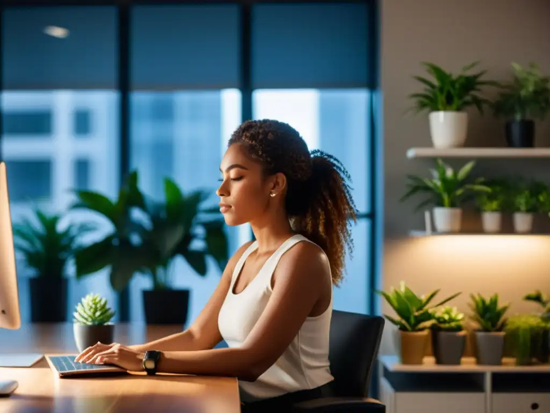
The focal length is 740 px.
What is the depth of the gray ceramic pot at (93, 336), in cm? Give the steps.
Opposite edges: (73, 336), (113, 336)
Physical size ≈ 11.8 cm
Apparent size = 113 - 73 = 40 px
Depth = focal length × physical size / apparent size = 740 × 11.8 / 40 = 218.3 cm
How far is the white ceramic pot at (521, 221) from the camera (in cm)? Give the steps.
Opposite edges: (523, 211), (523, 233)
Physical size ≈ 10.9 cm
Apparent size = 233 - 211 = 22 px
Depth = focal length × physical size / apparent size = 740 × 10.9 / 22 = 366.6 cm
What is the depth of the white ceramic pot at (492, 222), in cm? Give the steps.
Opposite edges: (491, 211), (491, 233)
Physical size ≈ 11.0 cm
Apparent size = 233 - 211 = 22 px
Depth = focal length × physical size / apparent size = 740 × 11.0 / 22 = 370.0 cm
